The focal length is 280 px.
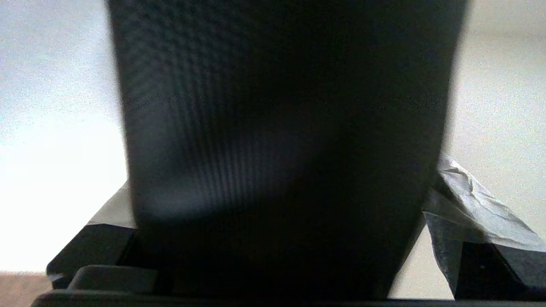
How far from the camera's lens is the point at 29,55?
0.39 m

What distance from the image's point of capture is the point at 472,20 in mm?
399

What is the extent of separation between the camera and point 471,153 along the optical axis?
37.2 centimetres

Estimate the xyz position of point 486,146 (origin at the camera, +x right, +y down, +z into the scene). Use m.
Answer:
(0.290, -0.011, 0.367)

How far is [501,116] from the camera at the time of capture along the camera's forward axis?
37.6 cm

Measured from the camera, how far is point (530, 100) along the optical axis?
1.213 ft

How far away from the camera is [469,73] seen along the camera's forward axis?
421 mm

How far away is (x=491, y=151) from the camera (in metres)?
0.36

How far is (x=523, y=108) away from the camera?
1.214 feet

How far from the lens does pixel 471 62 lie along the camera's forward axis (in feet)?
1.40
